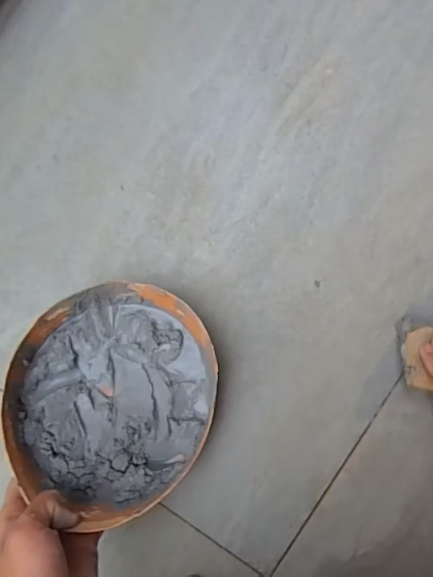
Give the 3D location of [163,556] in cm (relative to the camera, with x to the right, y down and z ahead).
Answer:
(-4.9, 24.8, 42.7)

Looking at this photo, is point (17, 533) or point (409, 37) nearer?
point (17, 533)

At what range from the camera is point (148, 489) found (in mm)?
385

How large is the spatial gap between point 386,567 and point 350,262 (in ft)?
0.896

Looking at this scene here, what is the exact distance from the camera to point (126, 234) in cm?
44.9

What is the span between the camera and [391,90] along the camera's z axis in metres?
0.436

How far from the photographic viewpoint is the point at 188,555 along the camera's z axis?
42.6 cm

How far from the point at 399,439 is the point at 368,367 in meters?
0.069

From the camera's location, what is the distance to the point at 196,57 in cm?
45.4

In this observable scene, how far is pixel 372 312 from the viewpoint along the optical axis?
0.427 metres

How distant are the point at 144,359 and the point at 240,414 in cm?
10.2

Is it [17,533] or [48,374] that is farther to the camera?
[48,374]

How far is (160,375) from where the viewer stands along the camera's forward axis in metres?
0.421

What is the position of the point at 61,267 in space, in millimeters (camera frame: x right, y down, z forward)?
(-149, -20, 446)

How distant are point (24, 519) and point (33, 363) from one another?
12.9 cm

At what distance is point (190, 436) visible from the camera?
396mm

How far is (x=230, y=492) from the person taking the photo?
0.426 m

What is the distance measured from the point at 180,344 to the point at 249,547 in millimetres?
197

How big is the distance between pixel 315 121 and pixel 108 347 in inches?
11.28

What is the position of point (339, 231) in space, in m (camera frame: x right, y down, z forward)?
(0.114, -0.053, 0.433)

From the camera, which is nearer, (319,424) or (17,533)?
(17,533)
